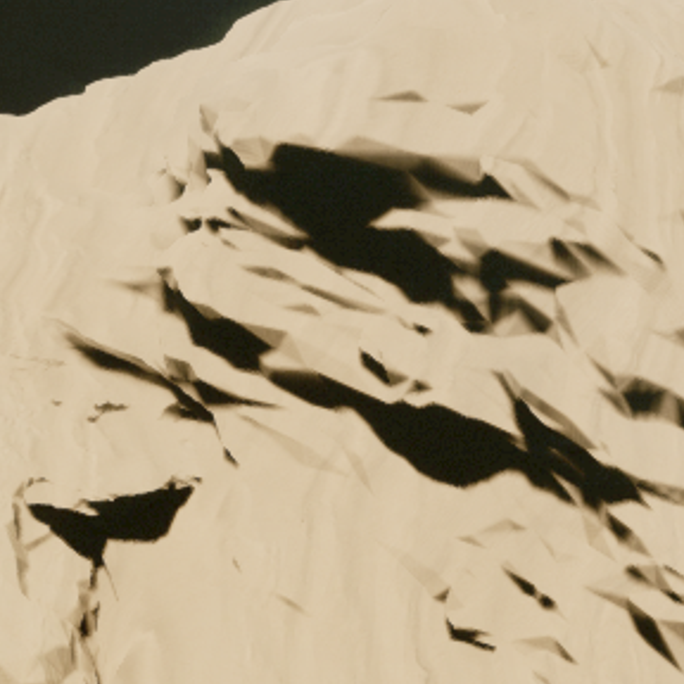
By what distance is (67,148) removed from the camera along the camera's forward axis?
30.0 meters

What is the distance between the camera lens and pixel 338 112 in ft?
60.4

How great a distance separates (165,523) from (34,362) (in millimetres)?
6327

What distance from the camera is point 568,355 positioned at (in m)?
16.5

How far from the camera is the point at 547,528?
17.0 m

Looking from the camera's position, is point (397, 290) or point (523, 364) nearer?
point (523, 364)

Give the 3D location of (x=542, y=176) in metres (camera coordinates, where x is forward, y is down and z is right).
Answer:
(16.68, -3.58, 4.47)

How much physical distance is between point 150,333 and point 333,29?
32.9 ft

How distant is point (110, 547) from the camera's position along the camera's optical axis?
19.6 m

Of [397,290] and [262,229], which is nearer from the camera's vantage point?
[397,290]

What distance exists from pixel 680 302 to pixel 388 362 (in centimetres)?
693

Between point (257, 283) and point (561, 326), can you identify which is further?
point (257, 283)

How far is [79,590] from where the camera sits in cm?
1888

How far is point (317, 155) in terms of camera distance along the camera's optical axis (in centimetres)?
1874

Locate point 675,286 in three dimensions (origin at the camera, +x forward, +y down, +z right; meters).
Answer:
(16.23, -1.28, 7.49)

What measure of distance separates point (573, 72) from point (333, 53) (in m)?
5.92

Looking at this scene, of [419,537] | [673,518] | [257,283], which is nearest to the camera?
[673,518]

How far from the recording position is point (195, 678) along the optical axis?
16.1 metres

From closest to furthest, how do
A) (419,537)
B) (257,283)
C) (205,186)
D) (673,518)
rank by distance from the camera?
1. (673,518)
2. (419,537)
3. (257,283)
4. (205,186)

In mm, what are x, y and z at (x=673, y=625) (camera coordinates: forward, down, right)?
(15501, 6403, 7455)

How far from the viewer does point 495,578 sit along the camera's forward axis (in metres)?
17.3

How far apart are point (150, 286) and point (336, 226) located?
6656 mm

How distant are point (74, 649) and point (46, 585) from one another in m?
1.58
